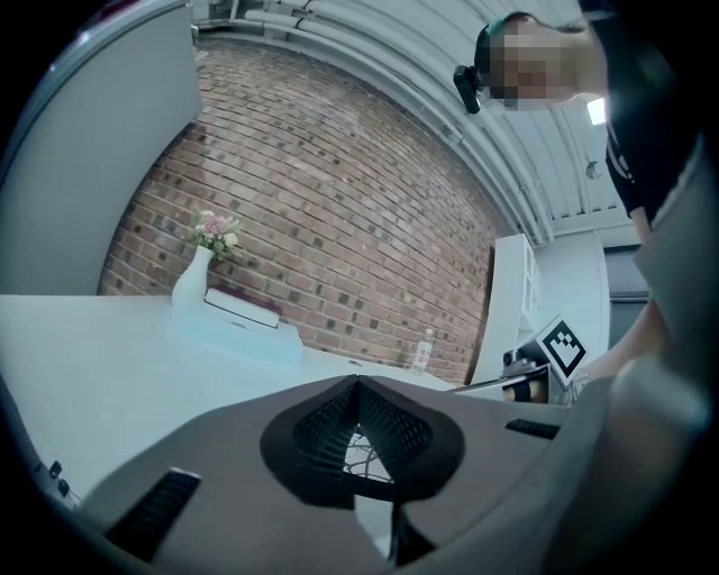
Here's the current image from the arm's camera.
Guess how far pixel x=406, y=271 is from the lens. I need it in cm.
The depth of pixel x=406, y=271 is 85.9 centimeters.

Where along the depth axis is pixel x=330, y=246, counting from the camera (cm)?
The depth of pixel x=330, y=246 is 69.4 centimeters.

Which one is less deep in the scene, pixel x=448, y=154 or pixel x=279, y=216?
Of pixel x=448, y=154 and pixel x=279, y=216, nearest the camera position is pixel x=279, y=216.

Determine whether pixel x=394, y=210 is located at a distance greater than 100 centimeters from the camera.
Nope

